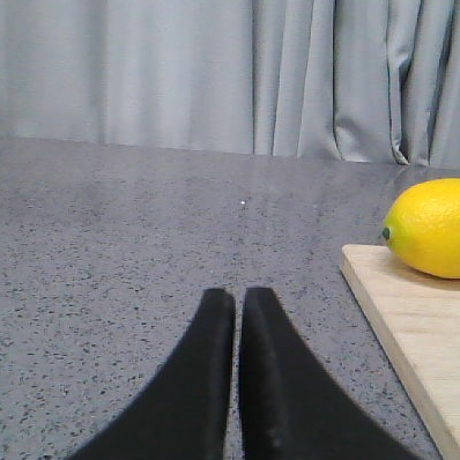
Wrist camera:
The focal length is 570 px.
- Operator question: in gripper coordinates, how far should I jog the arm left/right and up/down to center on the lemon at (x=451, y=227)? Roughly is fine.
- It's 5 inches to the right and 3 inches down in the gripper's frame.
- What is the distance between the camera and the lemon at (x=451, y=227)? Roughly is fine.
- That's 14 inches.
